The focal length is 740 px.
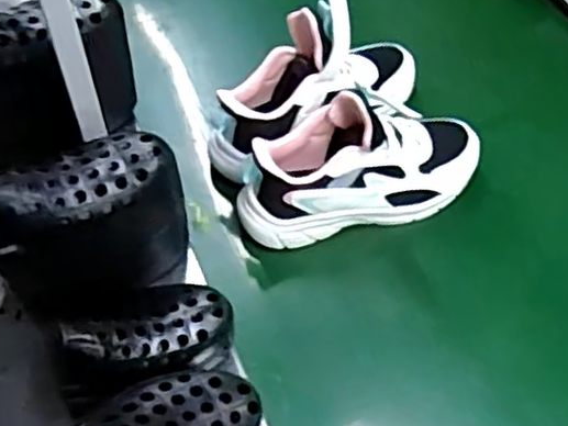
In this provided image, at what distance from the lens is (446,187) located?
744 millimetres

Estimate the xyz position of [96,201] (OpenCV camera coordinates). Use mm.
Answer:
(-136, -9, 557)

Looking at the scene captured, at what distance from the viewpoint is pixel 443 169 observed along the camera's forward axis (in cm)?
73.7

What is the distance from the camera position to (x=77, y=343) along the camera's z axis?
55.8 centimetres

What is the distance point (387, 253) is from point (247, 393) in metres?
0.266

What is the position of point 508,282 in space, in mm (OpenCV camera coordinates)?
(223, 70, 727)

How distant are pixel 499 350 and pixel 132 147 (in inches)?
14.93

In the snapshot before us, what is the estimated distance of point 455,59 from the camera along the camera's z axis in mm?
864

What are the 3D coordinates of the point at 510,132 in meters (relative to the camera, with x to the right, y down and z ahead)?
(0.256, -0.091, 0.817)

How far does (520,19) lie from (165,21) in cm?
48.3

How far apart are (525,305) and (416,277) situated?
0.109 metres

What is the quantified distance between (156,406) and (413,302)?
301mm

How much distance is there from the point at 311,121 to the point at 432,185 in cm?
13.9

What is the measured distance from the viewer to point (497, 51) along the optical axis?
0.891 m

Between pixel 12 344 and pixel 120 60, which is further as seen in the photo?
pixel 120 60

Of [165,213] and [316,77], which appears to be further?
[316,77]

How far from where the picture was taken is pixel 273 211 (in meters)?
0.708

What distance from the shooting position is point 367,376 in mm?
676

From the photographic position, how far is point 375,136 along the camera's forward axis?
0.677 meters

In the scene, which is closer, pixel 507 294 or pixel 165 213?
pixel 165 213

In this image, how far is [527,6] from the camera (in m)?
0.965
